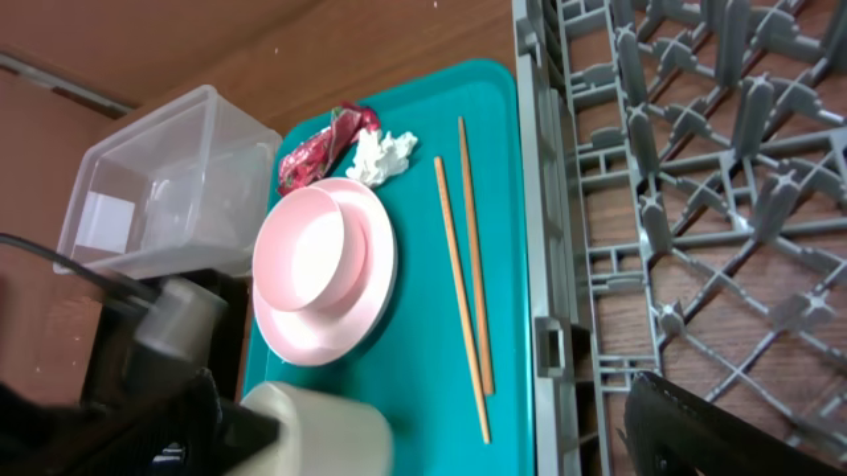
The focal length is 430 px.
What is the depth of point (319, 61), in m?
0.55
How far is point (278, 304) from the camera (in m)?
0.41
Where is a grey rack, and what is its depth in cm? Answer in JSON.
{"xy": [563, 236], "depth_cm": 25.7}
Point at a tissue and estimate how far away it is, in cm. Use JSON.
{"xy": [380, 159], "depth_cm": 40.6}
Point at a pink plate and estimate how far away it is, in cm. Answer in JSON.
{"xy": [310, 336], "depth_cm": 41.4}
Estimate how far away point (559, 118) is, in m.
0.29
